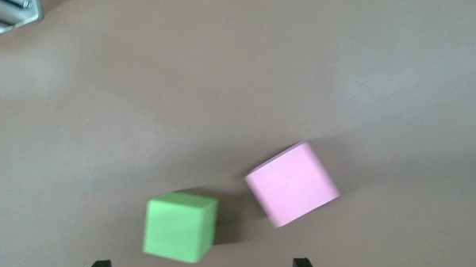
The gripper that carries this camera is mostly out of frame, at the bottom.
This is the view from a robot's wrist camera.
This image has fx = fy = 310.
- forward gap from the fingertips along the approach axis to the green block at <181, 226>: 153mm
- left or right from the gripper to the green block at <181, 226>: left
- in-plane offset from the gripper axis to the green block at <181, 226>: left: 32mm; down: 36mm
